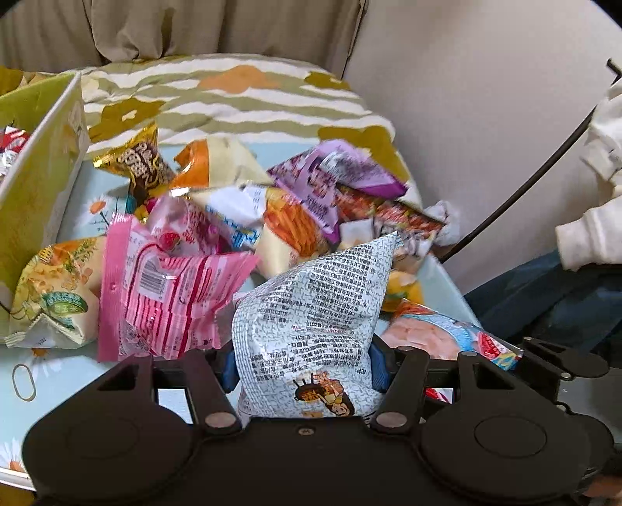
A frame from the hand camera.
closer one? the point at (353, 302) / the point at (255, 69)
point at (353, 302)
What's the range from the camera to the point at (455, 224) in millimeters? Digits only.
815
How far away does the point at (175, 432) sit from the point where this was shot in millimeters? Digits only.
52
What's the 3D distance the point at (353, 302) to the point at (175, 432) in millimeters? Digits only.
89
